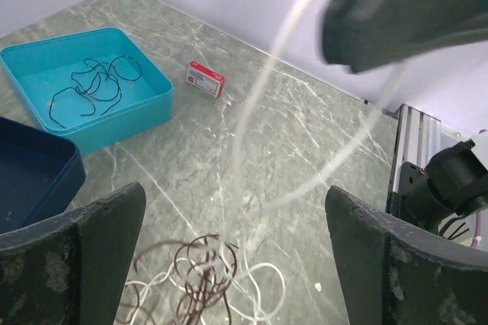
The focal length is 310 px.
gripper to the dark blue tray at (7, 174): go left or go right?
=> left
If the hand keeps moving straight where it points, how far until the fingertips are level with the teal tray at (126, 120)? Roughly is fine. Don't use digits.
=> two hundred thirty-two millimetres
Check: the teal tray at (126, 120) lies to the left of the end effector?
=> yes
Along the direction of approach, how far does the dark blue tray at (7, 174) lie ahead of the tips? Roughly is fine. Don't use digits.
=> one hundred thirty-nine millimetres
